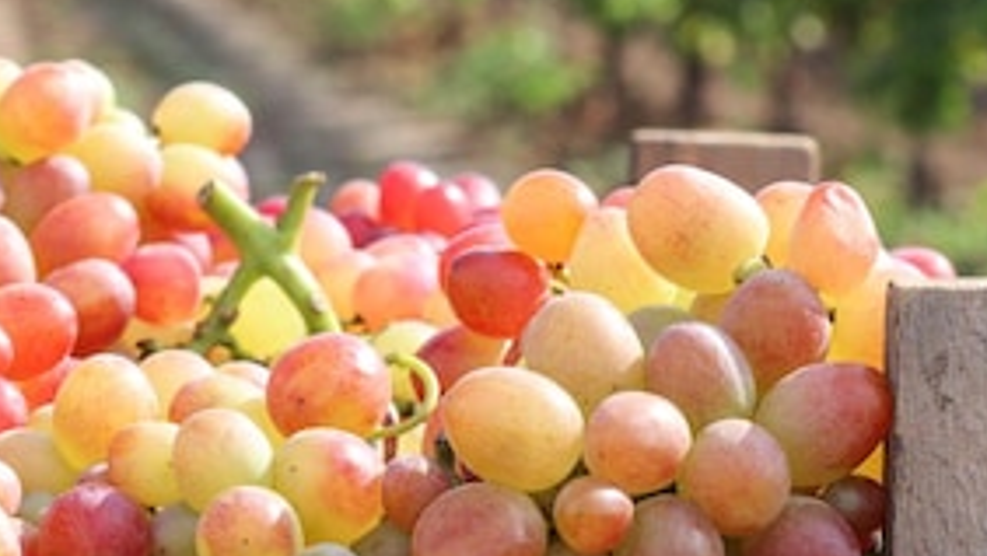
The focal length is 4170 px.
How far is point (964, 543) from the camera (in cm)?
71.7
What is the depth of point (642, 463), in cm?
71.6
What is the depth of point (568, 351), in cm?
73.4
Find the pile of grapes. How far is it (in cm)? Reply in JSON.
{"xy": [82, 403], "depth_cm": 77.7}
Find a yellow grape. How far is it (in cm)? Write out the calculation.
Position in the image: (512, 428)
Endpoints: (446, 393), (579, 459)
Size in the image = √((579 - 446)² + (459 - 393)²) = 148 px
True size ≈ 2.6 cm
Distance = focal length × true size / size in the image = 4170 × 2.6 / 148 = 73.3 cm
